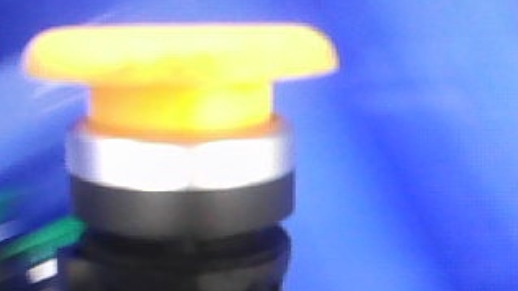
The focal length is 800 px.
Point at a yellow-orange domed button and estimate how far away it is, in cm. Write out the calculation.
Pixel: (187, 82)
Edges: (181, 25), (181, 139)
Size in pixels = 139 - 25 = 114 px
Actual size ~ 1.3 cm
Depth = focal length * actual size / size in pixels = 800 * 1.3 / 114 = 9.1 cm
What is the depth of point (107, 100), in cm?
9.9
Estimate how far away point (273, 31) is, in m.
0.10
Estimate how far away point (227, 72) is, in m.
0.09
